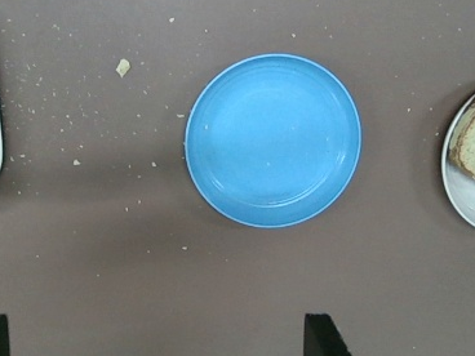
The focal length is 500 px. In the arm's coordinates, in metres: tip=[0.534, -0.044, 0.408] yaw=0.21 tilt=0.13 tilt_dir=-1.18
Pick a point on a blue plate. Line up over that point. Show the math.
Blue plate: at (272, 129)
Spot straight below the gripper: (172, 113)
Offset right in the image ~ 0.116 m
Offset up in the image ~ -0.022 m
Image right, in the arm's axes = (cos(yaw), sin(yaw)) = (cos(0.21), sin(0.21)) = (0.978, 0.208)
Image up, in the arm's axes = (-sin(yaw), cos(yaw)) = (-0.208, 0.978)
Move = offset right * image right + offset up * image up = 0.116 * (0.978, 0.208) + (-0.022) * (-0.208, 0.978) = (0.118, 0.003) m
New position = tip + move = (0.534, -0.044) + (0.118, 0.003) = (0.652, -0.041) m
Length of the move = sqrt(0.118**2 + 0.003**2) = 0.118 m
Lined up to begin with (within 0.02 m)? 0.118 >= 0.02, so no
